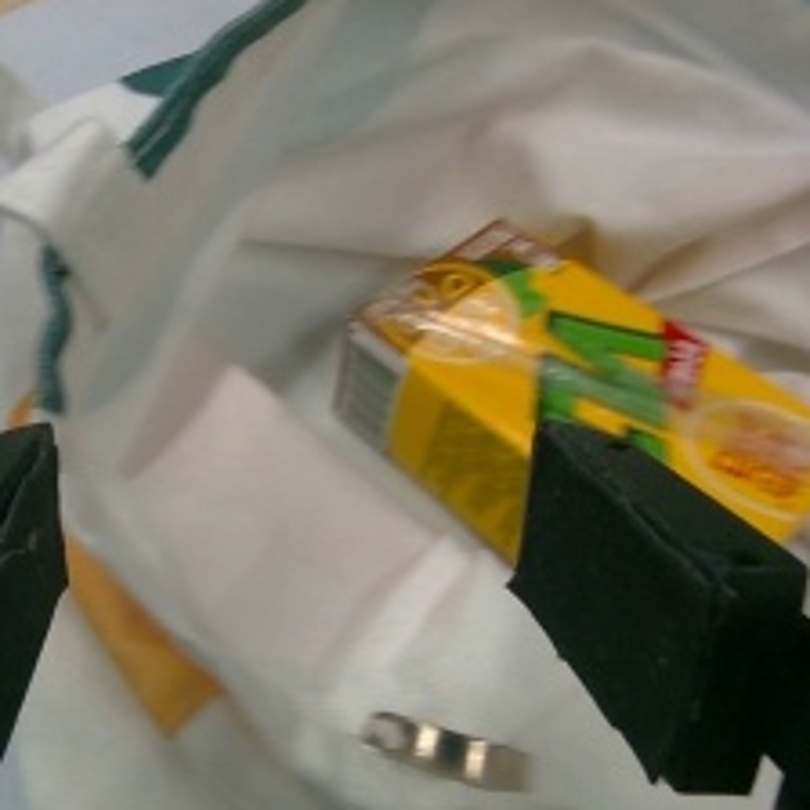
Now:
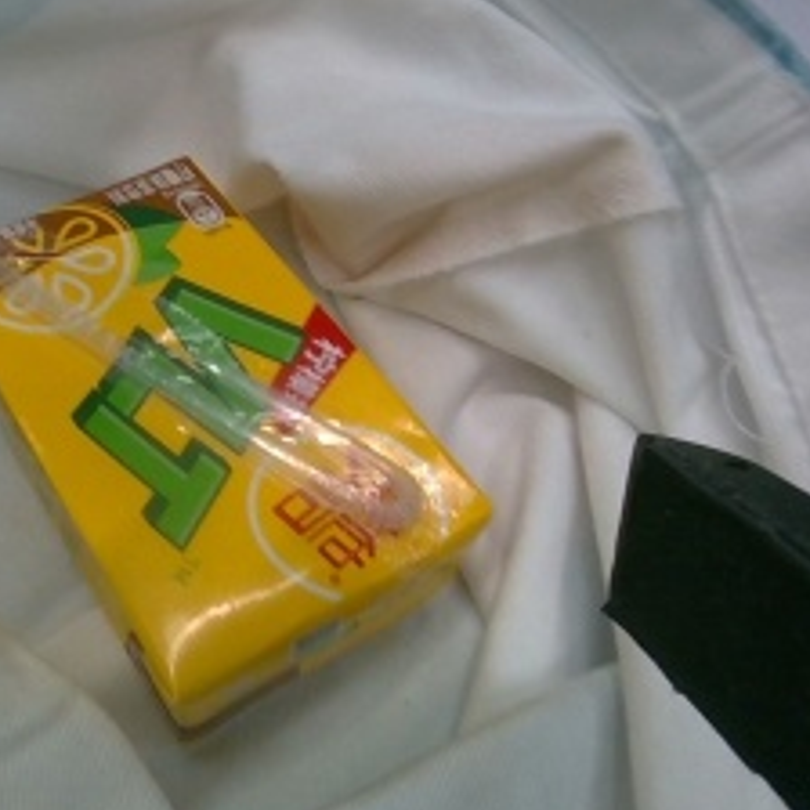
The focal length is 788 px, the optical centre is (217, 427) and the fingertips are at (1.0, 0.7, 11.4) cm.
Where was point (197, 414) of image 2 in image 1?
[620, 406]
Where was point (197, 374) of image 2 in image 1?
[604, 378]
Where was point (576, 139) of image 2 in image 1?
out of view
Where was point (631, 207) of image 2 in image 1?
out of view
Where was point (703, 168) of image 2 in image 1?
out of view
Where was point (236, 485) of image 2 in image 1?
[675, 452]
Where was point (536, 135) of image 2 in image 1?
[795, 170]
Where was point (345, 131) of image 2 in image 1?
[639, 185]
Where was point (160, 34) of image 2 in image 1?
[439, 127]
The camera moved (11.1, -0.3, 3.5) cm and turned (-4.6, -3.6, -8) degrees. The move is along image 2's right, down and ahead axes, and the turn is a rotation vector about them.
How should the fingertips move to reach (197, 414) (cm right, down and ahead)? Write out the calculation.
Match in image 1: (620, 406)
Lens distortion: small
Without the rotation = (620, 406) rotated by (4.6, 3.6, 8) degrees = (689, 403)
Disparity in x = 689 - 197 = 492 px
Pixels from centre = 689 - 217 = 472 px
Depth = (focal length * move right - pixels from centre * move ahead) / disparity = (788 * 11.1 - 472 * 3.5) / 492 = (8746.8 - 1652) / 492 = 7094.8 / 492 = 14.4 cm
Right of the camera = (x - centre x) * depth / focal length = (197 - 217) * 14.4 / 788 = -0.4 cm
Down from the camera = (y - centre y) * depth / focal length = (414 - 427) * 14.4 / 788 = -0.2 cm
From the fingertips = (right, down, depth) - fingertips = (-0.4, -0.2, 14.4) - (1.0, 0.7, 11.4) = (-1.4, -0.9, 3.0) cm
Is that point where the fingertips would close? no
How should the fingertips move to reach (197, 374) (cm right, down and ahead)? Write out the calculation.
Match in image 1: (604, 378)
Lens distortion: small
Without the rotation = (604, 378) rotated by (4.6, 3.6, 8) degrees = (678, 372)
Disparity in x = 678 - 197 = 481 px
Pixels from centre = 678 - 217 = 461 px
Depth = (focal length * move right - pixels from centre * move ahead) / disparity = (788 * 11.1 - 461 * 3.5) / 481 = (8746.8 - 1613.5) / 481 = 7133.3 / 481 = 14.8 cm
Right of the camera = (x - centre x) * depth / focal length = (197 - 217) * 14.8 / 788 = -0.4 cm
Down from the camera = (y - centre y) * depth / focal length = (374 - 427) * 14.8 / 788 = -1.0 cm
From the fingertips = (right, down, depth) - fingertips = (-0.4, -1.0, 14.8) - (1.0, 0.7, 11.4) = (-1.4, -1.7, 3.4) cm
Is that point where the fingertips would close? no
